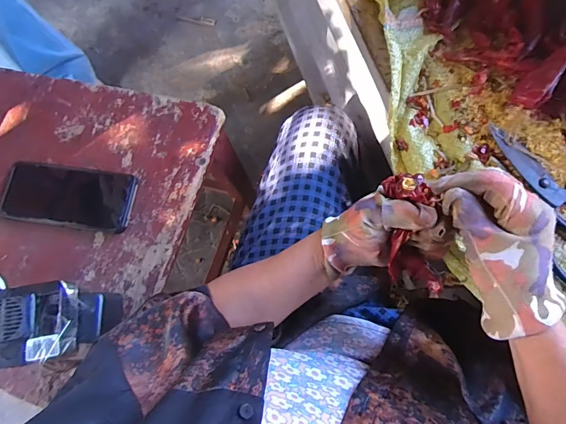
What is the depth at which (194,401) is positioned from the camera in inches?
9.69

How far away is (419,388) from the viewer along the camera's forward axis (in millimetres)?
306

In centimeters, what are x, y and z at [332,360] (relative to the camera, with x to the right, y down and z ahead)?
(4.7, 13.8, 33.5)

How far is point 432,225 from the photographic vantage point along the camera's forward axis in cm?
27.2

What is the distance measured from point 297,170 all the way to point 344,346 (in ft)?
0.721

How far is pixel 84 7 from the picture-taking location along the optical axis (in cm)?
135.9

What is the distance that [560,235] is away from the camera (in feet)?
1.178

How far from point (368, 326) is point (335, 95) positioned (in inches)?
16.78

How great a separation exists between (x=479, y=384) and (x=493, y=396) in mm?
18

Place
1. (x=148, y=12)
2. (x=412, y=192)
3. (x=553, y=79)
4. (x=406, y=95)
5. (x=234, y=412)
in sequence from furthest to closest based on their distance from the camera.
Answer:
(x=148, y=12) > (x=406, y=95) > (x=553, y=79) > (x=412, y=192) > (x=234, y=412)

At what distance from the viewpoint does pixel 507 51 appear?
0.388 m

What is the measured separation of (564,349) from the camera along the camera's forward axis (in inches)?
9.87

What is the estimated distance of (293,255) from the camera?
0.357 m

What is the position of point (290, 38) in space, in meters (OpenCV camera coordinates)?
(0.018, -0.391, 0.819)

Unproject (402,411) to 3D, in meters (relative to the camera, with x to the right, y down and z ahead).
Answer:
(0.091, 0.152, 0.271)

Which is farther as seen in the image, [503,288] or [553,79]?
[553,79]

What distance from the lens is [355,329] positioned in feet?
1.296

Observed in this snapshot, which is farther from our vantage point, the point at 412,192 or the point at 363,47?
the point at 363,47

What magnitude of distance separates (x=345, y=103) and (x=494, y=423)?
20.01 inches

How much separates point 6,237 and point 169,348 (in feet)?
1.146

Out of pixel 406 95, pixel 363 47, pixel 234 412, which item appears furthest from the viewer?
pixel 363 47

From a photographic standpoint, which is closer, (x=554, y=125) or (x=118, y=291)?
(x=554, y=125)

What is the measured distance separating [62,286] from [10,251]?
16.8 cm
